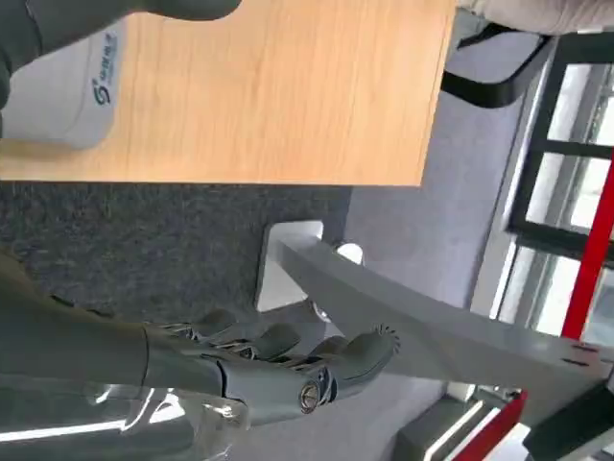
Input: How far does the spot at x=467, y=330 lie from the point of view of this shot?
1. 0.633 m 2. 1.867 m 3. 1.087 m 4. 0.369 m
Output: 3
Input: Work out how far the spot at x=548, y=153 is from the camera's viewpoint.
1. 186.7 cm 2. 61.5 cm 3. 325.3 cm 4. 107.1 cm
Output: 3
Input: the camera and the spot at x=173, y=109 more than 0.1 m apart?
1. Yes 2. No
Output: 1
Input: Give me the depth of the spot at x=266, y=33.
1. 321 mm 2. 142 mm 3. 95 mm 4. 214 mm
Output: 1
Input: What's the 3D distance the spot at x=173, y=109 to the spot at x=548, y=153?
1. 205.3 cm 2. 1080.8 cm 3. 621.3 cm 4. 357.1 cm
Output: 4
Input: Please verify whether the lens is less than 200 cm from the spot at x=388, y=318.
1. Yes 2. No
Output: 1
